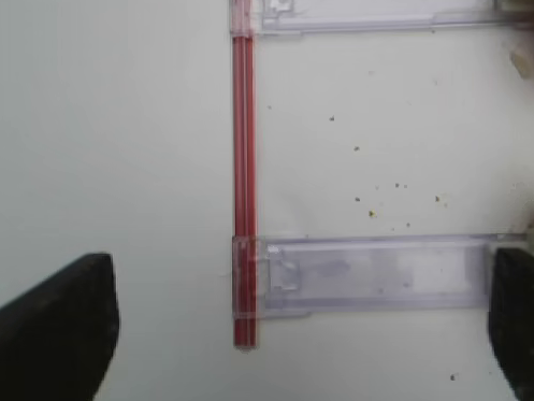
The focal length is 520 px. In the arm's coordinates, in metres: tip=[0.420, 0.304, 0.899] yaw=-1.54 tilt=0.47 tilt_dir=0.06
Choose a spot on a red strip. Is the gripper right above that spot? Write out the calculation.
Red strip: at (243, 45)
Spot straight below the gripper: (304, 251)
Error right in the picture ≈ -0.031 m
Error up in the picture ≈ 0.104 m
Picture right, in the arm's axes = (cos(yaw), sin(yaw)) = (cos(-1.54), sin(-1.54)) = (0.031, -1.000)
Picture up, in the arm's axes = (-sin(yaw), cos(yaw)) = (1.000, 0.031)
Move = error right * picture right + error up * picture up = -0.031 * (0.031, -1.000) + 0.104 * (1.000, 0.031) = (0.103, 0.034) m
New position = tip + move = (0.420, 0.304) + (0.103, 0.034) = (0.523, 0.338) m
Distance to move = sqrt(0.103^2 + 0.034^2) = 0.108 m
Lined up (within 0.02 m)? 0.108 >= 0.02, so no
